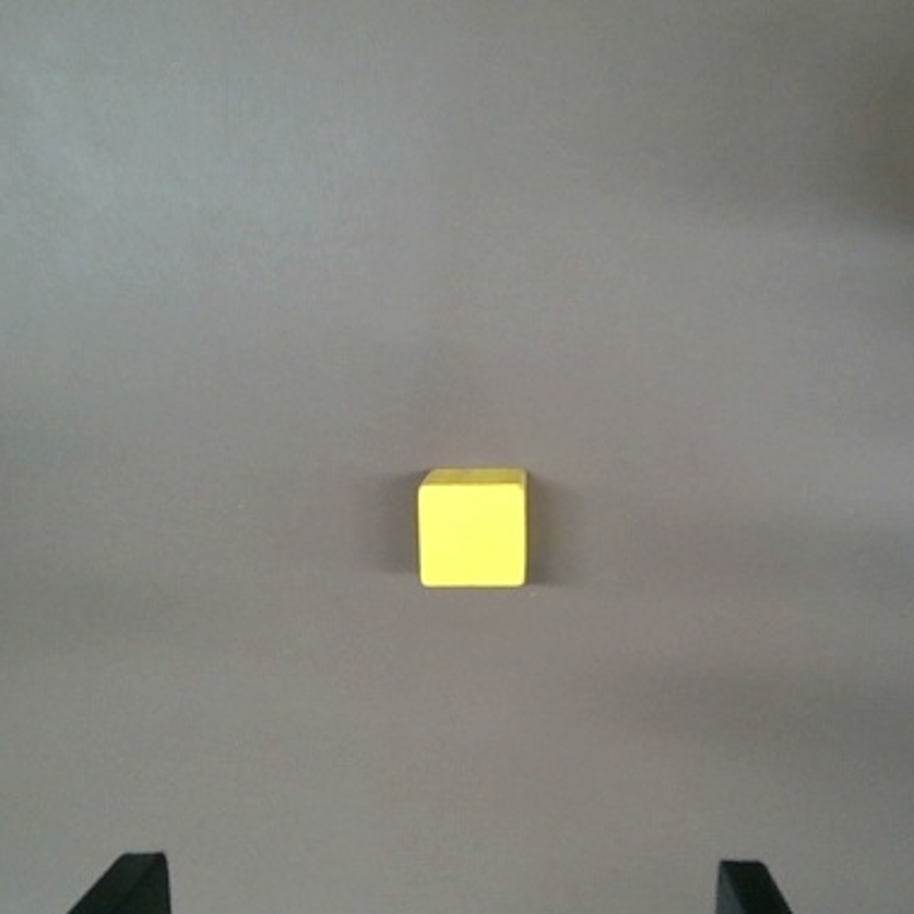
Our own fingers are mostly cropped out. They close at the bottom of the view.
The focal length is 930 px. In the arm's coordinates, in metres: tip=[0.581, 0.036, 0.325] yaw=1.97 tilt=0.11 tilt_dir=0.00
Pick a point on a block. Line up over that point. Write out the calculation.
Block: pixel (472, 527)
Where the gripper would land: (509, 543)
Error right in the picture: about -0.018 m
Error up in the picture: about 0.007 m
Picture right, in the arm's axes = (cos(yaw), sin(yaw)) = (cos(1.97), sin(1.97)) = (-0.389, 0.921)
Picture up, in the arm's axes = (-sin(yaw), cos(yaw)) = (-0.921, -0.389)
Move = error right * picture right + error up * picture up = -0.018 * (-0.389, 0.921) + 0.007 * (-0.921, -0.389) = (0.001, -0.019) m
New position = tip + move = (0.581, 0.036) + (0.001, -0.019) = (0.582, 0.017) m
Distance to move = sqrt(0.001^2 + (-0.019)^2) = 0.019 m
Lined up before moving (within 0.02 m)? 0.019 < 0.02, so yes
